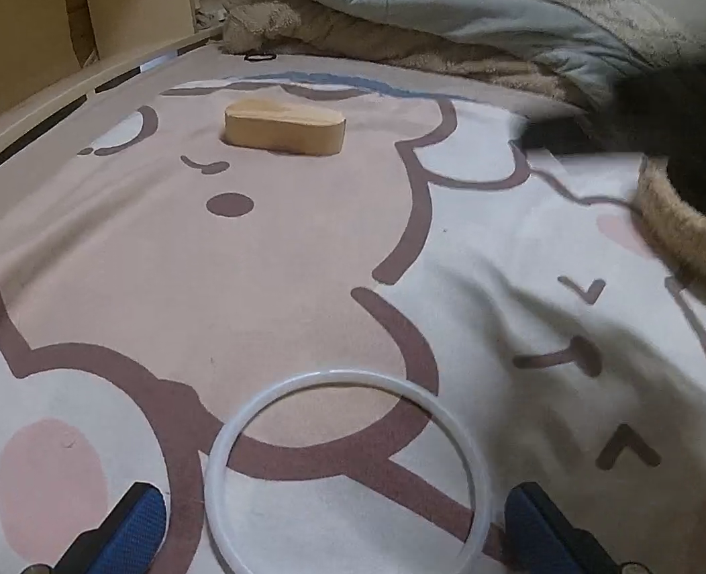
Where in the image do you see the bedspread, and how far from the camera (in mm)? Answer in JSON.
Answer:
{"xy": [270, 287], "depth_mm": 164}

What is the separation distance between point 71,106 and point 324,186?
429 millimetres

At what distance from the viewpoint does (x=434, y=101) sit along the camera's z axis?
31.2 centimetres

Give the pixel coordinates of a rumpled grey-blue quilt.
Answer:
(472, 5)

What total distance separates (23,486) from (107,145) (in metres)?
0.228

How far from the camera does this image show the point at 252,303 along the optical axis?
155 millimetres

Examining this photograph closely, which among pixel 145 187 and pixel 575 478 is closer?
pixel 575 478

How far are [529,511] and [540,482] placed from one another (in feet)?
0.092

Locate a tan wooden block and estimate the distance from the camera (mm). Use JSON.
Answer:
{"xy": [284, 129], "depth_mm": 261}

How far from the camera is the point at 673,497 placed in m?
0.101

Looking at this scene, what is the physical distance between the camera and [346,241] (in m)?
0.195

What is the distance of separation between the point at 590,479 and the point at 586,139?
11.2cm

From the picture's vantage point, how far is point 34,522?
76 mm

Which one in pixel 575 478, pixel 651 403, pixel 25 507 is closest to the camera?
pixel 25 507

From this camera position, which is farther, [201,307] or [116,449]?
[201,307]

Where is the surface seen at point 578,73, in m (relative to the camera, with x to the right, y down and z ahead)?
(0.338, -0.343, 0.499)

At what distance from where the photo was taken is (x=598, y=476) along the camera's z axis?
0.363ft

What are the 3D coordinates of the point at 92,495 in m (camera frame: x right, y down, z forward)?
(-0.074, 0.055, 0.088)

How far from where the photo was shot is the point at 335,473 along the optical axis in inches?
4.20

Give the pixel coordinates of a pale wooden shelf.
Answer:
(2, 45)

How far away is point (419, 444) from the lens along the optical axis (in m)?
0.117

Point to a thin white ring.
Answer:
(347, 501)
